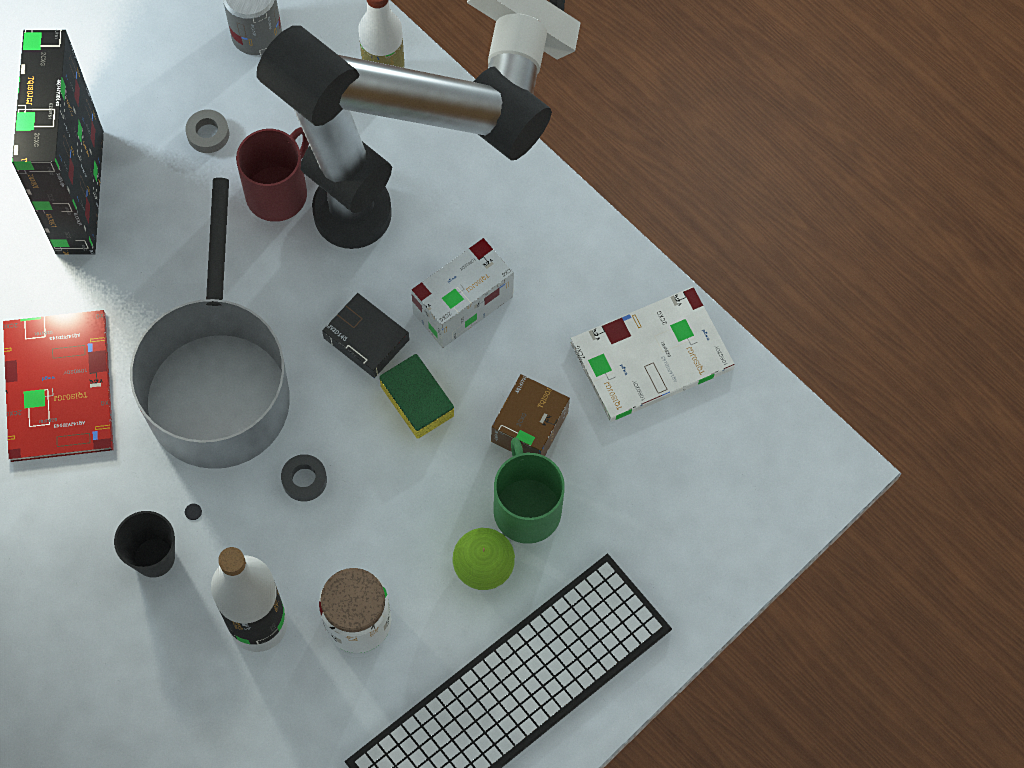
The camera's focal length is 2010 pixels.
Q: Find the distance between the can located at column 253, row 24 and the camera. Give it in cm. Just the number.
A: 283
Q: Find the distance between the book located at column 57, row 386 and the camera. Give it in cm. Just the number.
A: 271
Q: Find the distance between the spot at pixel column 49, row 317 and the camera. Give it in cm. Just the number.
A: 275
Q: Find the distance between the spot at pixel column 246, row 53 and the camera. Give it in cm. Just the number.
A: 290
